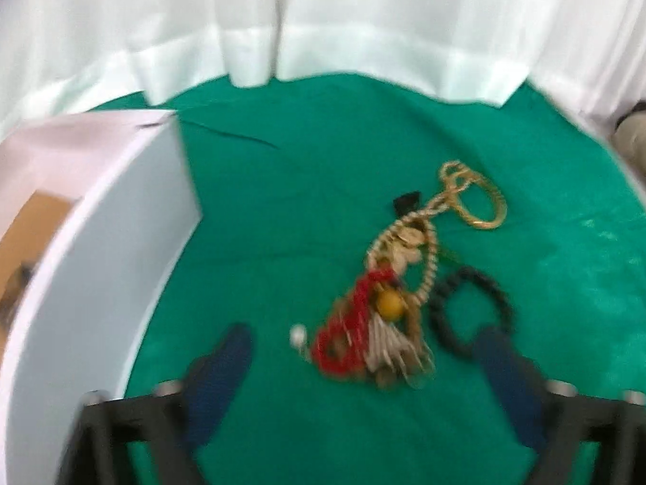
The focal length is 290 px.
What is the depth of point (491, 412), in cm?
17.0
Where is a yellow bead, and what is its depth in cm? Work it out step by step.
Location: (390, 305)
Edge pixels: (382, 290), (397, 319)
Span in the image = √((397 − 382)² + (319 − 290)²) = 33 px
Real span ≈ 2.2 cm
Distance = focal length × real span ÷ span in the image = 290 × 2.2 ÷ 33 = 19.3 cm
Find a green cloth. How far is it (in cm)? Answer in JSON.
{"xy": [310, 463], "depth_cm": 13.7}
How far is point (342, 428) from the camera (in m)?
0.154
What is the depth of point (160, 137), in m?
0.133
